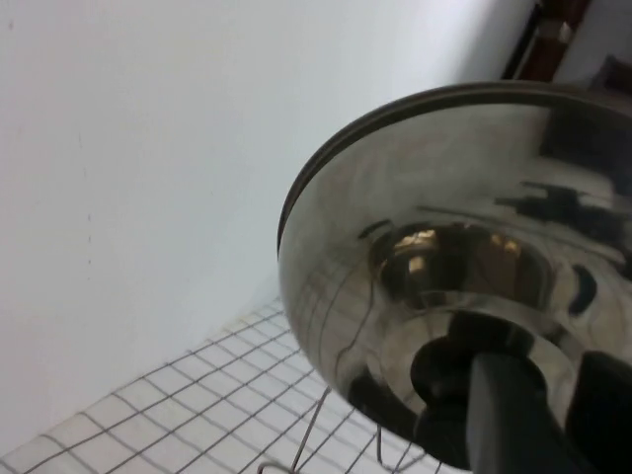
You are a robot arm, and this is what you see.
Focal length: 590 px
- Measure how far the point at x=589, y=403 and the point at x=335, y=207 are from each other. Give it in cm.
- 12.8 centimetres.
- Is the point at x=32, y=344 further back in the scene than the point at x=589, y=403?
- Yes.
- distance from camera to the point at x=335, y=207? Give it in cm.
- 21.9 centimetres.
